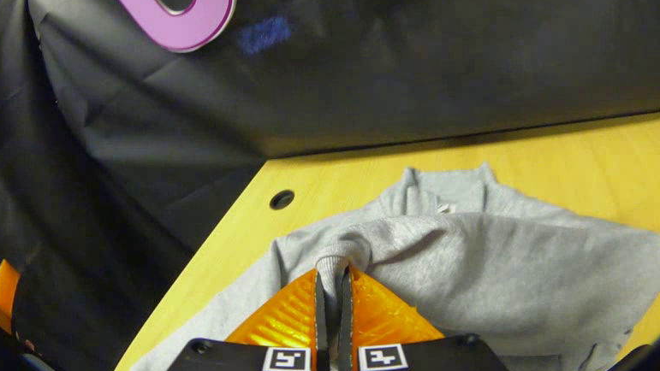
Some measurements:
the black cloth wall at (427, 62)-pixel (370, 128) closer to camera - the black cloth wall at (427, 62)
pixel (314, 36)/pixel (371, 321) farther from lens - pixel (314, 36)
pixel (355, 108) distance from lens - 17 inches
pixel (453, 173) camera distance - 15 inches
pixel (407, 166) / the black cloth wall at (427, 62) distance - 7 inches
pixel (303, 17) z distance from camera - 12 inches
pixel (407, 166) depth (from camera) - 16 inches
